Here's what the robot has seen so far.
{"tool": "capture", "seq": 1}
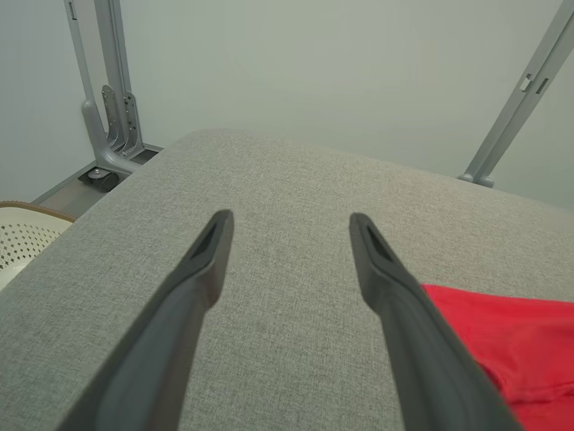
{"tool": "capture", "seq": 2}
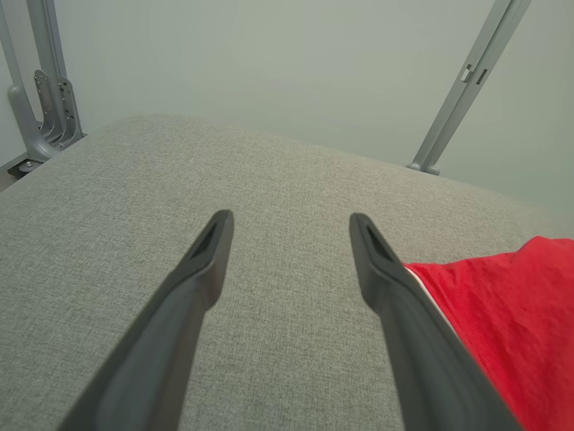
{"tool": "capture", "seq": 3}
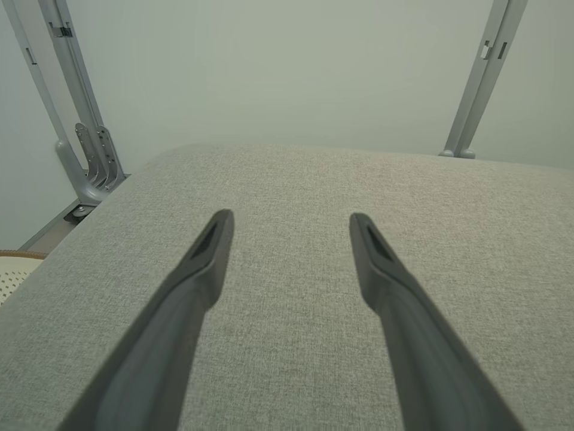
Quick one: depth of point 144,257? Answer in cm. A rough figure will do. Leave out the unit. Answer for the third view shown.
27

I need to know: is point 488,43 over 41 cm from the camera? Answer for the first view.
yep

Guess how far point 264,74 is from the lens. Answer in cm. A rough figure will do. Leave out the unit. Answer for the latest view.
68

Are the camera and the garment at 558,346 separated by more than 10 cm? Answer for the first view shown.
yep

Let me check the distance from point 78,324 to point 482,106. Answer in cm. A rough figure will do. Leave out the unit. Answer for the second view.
84

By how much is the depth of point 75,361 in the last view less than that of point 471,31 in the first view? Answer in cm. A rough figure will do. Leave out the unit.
37

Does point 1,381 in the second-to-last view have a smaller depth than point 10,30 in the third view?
yep

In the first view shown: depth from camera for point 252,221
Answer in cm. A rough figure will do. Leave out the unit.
30

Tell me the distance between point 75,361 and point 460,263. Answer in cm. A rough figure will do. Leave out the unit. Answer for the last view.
31

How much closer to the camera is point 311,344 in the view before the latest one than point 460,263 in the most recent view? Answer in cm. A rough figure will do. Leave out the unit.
6

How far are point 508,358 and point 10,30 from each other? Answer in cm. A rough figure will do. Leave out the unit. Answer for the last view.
91

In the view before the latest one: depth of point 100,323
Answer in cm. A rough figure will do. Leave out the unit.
19

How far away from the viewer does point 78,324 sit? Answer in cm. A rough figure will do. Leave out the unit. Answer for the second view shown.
18

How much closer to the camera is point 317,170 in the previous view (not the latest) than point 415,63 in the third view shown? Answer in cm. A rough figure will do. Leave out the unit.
26

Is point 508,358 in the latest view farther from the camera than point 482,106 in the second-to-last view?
nope

